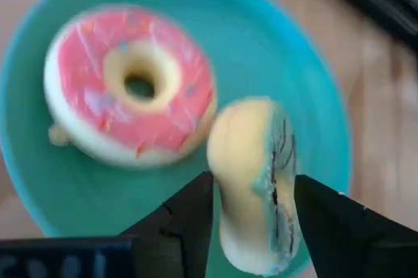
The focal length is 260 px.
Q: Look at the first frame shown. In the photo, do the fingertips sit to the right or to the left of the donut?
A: right
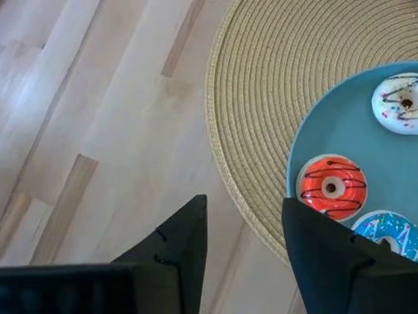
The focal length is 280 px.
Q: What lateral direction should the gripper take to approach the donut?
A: right
